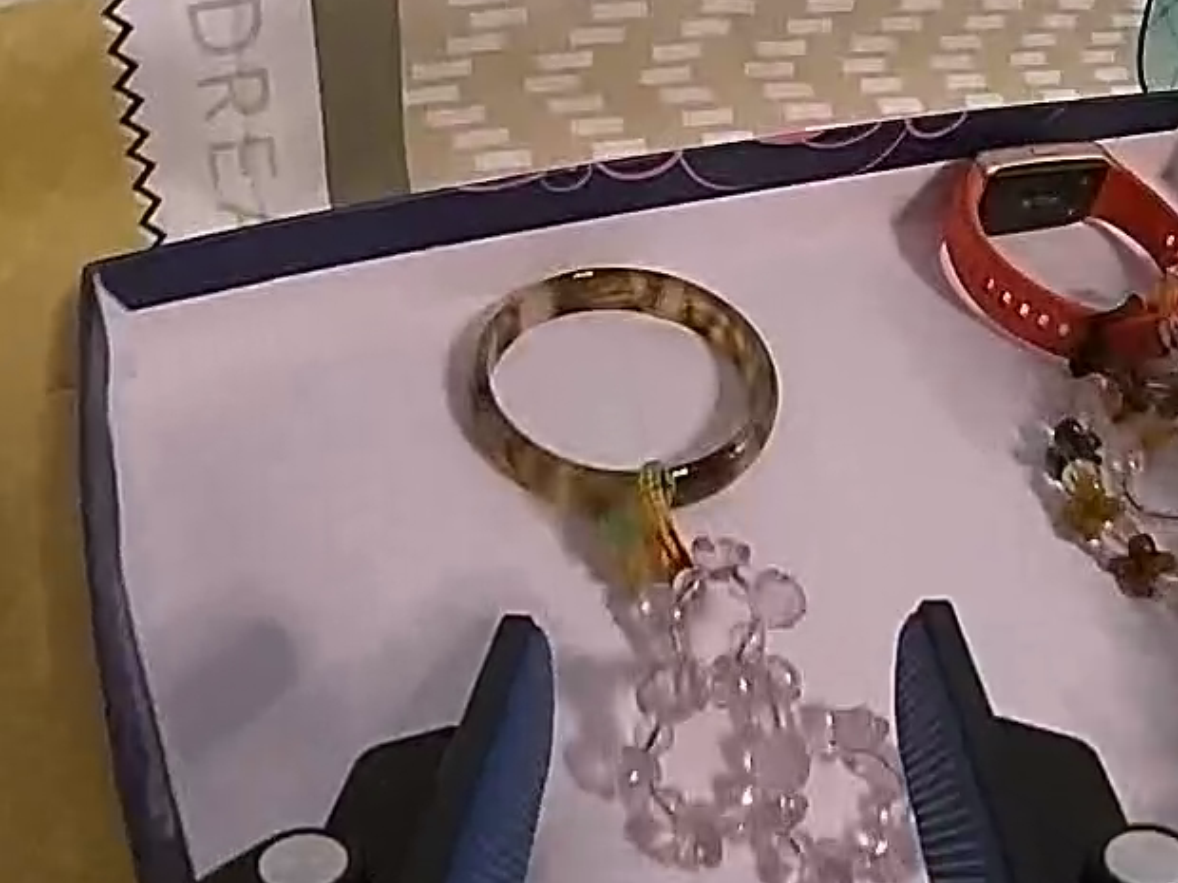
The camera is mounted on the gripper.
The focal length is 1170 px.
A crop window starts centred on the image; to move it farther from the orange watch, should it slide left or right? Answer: left
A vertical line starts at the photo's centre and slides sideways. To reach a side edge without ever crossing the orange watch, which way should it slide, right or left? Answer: left
